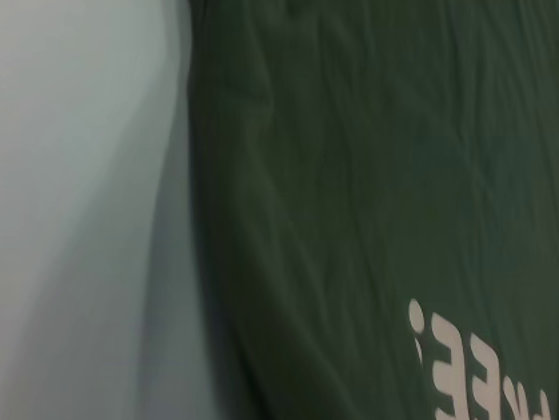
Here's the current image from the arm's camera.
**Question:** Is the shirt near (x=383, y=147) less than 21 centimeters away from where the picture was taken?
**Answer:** No.

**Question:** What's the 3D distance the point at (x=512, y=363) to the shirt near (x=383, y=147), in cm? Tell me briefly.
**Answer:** From the point at (x=512, y=363) to the shirt near (x=383, y=147) it is 15.2 centimeters.

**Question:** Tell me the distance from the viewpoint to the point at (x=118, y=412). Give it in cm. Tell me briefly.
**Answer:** The point at (x=118, y=412) is at a depth of 18.9 centimeters.

